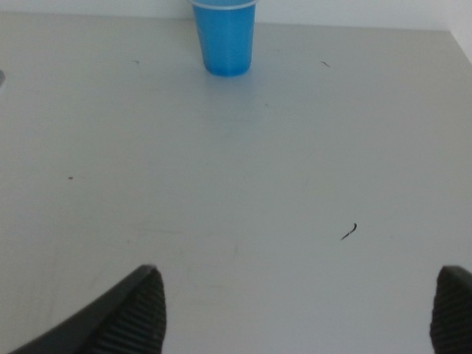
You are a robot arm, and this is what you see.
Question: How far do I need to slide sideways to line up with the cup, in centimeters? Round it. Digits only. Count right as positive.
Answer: -6

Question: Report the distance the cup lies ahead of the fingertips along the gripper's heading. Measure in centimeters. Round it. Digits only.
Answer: 35

